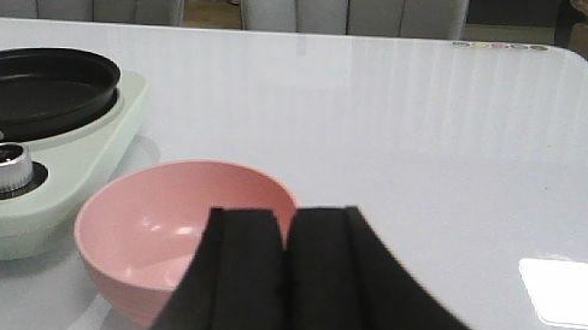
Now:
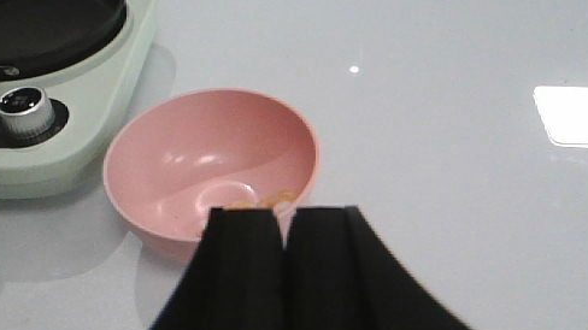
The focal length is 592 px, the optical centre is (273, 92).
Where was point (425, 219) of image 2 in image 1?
hidden
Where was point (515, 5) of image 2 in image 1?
[492, 123]
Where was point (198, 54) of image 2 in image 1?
[182, 147]
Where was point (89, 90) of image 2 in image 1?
[71, 156]
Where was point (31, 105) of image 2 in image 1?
[12, 159]
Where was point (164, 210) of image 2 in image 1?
[133, 275]
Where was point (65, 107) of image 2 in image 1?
[45, 168]
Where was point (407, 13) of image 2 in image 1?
[390, 124]
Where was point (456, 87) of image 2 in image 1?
[437, 188]
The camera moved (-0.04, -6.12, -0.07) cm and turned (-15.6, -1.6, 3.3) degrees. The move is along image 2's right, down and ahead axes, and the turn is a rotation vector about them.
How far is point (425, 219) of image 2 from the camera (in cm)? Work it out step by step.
In image 1: hidden, so can't triangulate
Depth by eye ≈ 39.9 cm
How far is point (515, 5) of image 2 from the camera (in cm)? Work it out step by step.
In image 1: (492, 123)
Lens distortion: small
Without the rotation = (492, 123) rotated by (15.6, 1.6, -3.3) degrees = (514, -55)
Disparity in y = -55 − 5 = -60 px
Pixels from centre = -55 − 92 = -147 px
Depth = (focal length × move down − pixels from centre × move ahead) ÷ disparity = (592 × (-6.12) − (-147) × (-0.07)) ÷ (-60) = (-3623.04 − 10.29) ÷ (-60) = -3633.33 ÷ (-60) = 60.6 cm
